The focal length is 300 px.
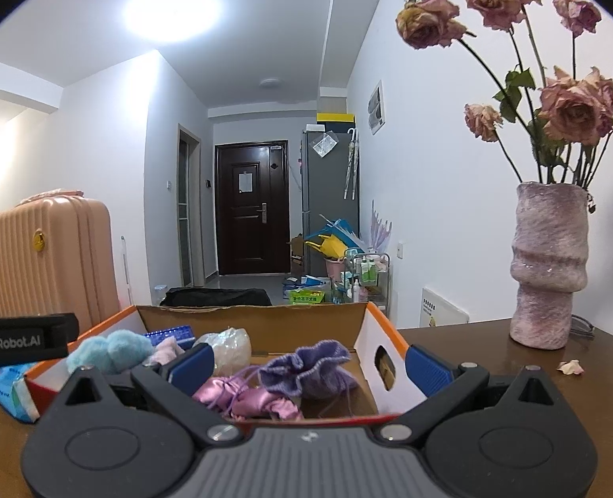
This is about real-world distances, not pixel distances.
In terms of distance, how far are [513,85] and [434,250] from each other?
1053 mm

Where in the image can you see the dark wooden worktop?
(488,347)

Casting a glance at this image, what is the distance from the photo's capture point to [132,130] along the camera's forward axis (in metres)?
2.232

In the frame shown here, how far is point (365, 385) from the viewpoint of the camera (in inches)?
11.18

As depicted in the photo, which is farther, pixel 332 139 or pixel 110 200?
pixel 332 139

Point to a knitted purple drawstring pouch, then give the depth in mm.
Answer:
(310,371), 179 mm

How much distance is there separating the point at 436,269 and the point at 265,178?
3688mm

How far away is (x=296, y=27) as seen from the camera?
2178 mm

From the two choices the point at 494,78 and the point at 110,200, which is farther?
the point at 110,200

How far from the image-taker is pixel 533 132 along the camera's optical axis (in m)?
0.275

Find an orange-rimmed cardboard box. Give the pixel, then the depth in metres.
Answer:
(389, 331), 0.271 metres

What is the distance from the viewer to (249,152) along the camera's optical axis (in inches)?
173.48

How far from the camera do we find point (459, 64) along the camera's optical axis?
0.827 m

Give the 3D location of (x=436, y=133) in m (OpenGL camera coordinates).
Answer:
(0.551, 0.508, -1.113)

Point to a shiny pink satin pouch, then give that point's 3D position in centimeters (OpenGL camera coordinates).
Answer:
[247,398], at (-4.0, -9.9, -17.7)

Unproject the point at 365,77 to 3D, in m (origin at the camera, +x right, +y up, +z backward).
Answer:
(0.504, 1.510, -2.238)

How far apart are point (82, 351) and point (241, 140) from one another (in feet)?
15.126

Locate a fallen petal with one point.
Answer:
(570, 366)

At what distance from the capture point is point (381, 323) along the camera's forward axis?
30.1 cm

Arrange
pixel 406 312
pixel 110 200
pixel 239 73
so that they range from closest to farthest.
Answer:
pixel 406 312, pixel 110 200, pixel 239 73

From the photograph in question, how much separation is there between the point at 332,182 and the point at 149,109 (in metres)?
1.927

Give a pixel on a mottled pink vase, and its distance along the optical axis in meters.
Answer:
(548, 268), 0.297 meters

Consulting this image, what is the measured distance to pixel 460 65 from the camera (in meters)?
0.823
